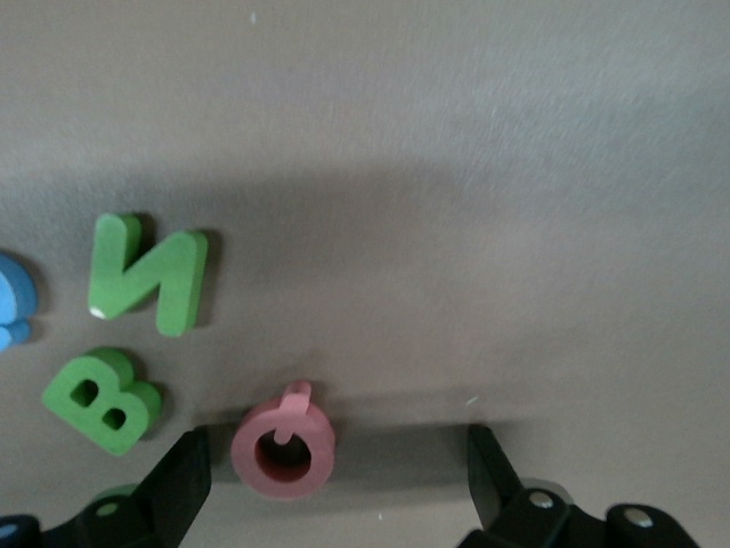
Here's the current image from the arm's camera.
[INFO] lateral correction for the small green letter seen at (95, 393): left
